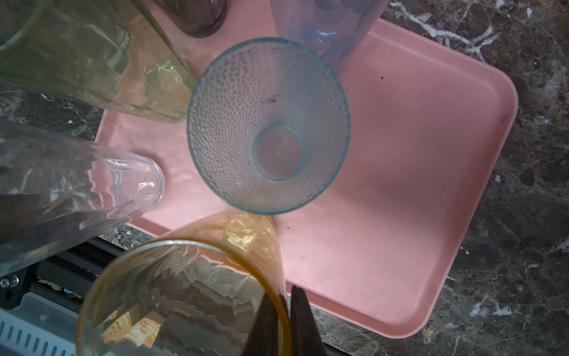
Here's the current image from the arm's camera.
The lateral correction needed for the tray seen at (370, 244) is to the right.
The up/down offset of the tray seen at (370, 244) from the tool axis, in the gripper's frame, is 6 cm down.
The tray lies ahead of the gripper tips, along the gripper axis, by 10 cm.
